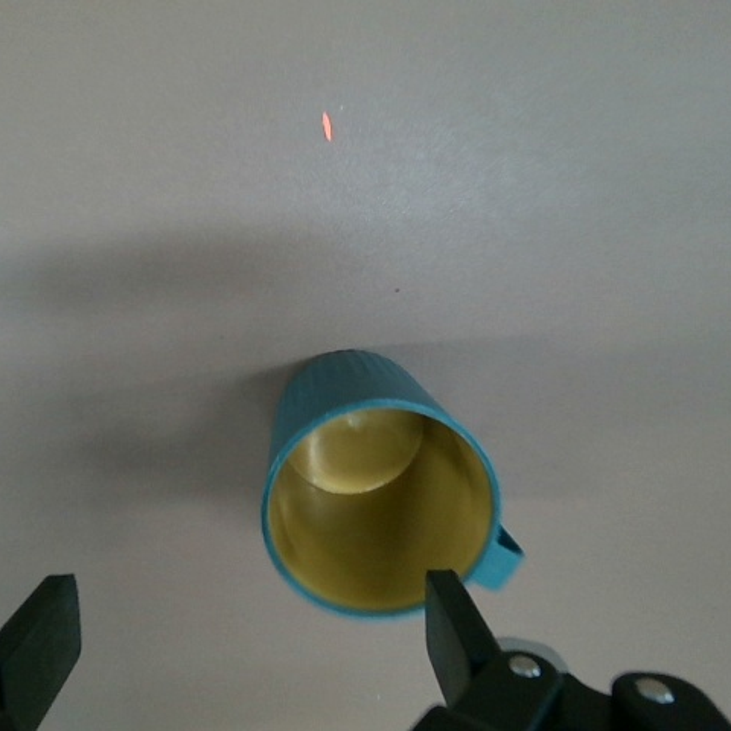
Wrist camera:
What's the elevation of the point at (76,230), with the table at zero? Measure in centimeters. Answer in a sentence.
It's 0.0 cm up.
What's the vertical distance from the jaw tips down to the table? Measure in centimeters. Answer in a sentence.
The tips are 13.7 cm up.
